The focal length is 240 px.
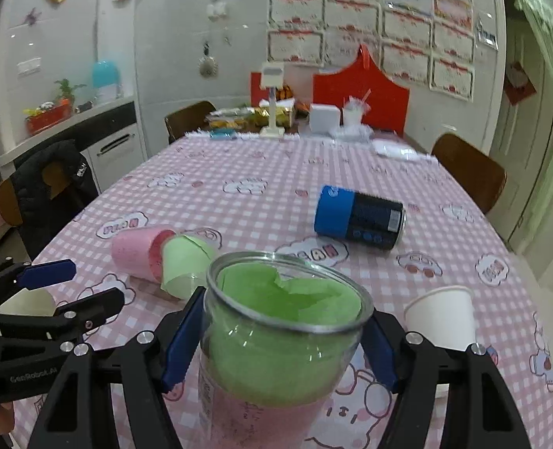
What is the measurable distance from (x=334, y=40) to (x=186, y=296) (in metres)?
1.202

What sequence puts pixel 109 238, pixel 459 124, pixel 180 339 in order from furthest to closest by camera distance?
pixel 459 124 → pixel 109 238 → pixel 180 339

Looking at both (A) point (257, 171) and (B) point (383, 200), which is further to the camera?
(A) point (257, 171)

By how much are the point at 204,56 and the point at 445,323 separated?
1.395 metres

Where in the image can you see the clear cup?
[279, 326]

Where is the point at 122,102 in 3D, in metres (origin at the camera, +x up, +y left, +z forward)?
(0.727, 0.918, 1.083)

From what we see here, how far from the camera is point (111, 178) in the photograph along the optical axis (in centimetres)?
114.6

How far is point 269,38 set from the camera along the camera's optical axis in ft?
3.016

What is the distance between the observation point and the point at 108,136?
1.050 metres

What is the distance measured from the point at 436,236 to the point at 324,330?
356mm

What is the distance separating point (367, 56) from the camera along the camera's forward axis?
0.729 m

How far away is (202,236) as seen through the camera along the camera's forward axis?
323 mm

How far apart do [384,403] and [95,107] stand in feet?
4.936

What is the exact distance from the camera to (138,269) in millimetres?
225

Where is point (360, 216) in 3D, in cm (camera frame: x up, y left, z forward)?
(1.0, -10.1, 27.7)

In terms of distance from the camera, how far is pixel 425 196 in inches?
16.98

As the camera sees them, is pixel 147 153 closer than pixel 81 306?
No

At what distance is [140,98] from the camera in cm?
118.9
